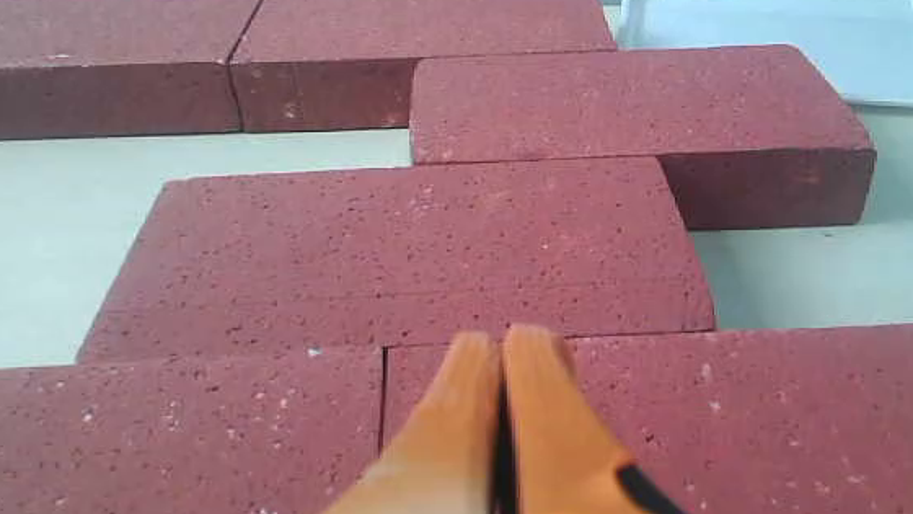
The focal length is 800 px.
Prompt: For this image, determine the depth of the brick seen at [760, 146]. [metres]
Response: 0.410 metres

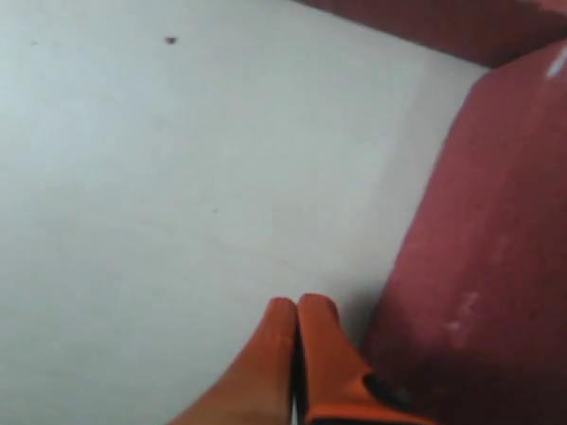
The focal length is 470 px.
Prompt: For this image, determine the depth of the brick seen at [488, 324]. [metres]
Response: 0.102 metres

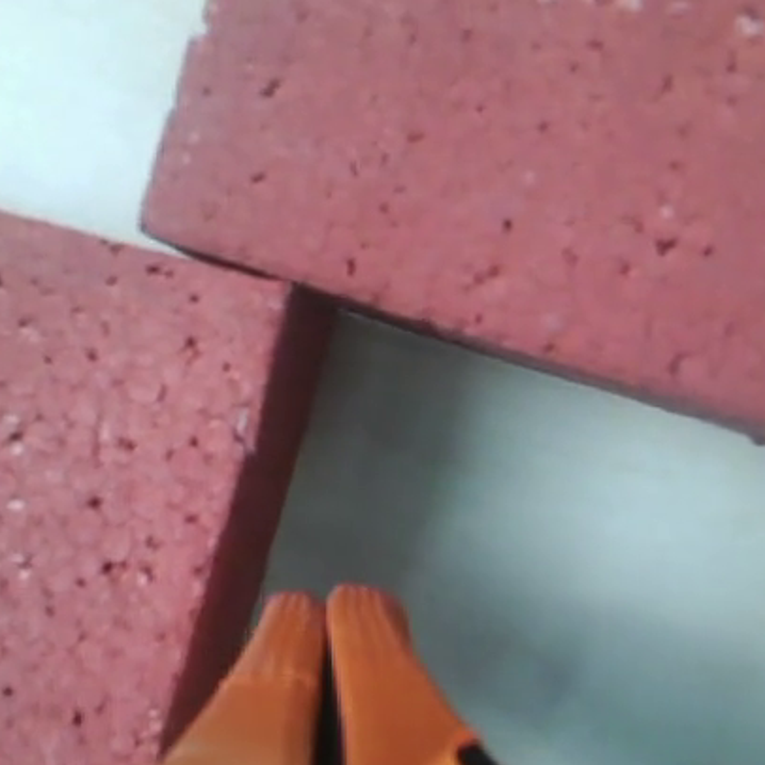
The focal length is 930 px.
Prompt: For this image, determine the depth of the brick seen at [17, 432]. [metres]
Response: 0.117 metres

